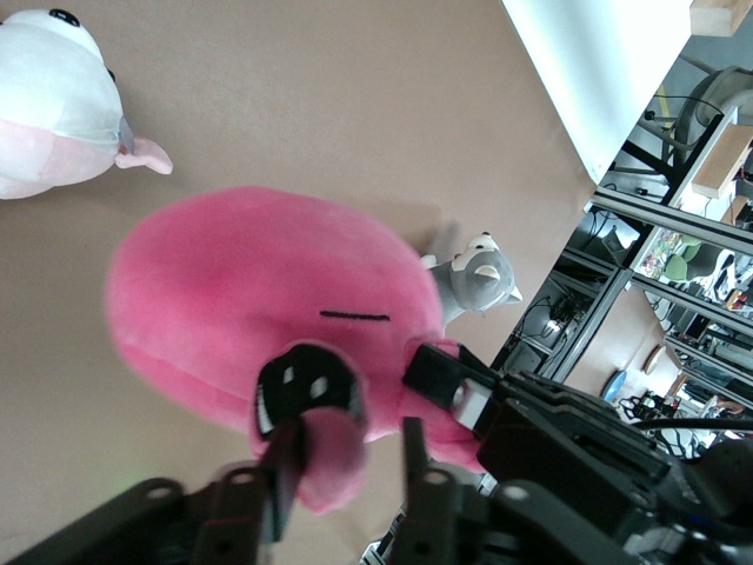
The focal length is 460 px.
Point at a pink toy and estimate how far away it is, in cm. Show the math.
Location: (239, 283)
Edges: (152, 384), (440, 304)
Apparent size = √((440 - 152)² + (384 - 304)²) = 299 px
Physical size ≈ 15.4 cm
Depth = focal length · physical size / apparent size = 460 · 15.4 / 299 = 23.7 cm
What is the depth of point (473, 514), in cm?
10.9
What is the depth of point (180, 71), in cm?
44.9
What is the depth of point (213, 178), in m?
0.516
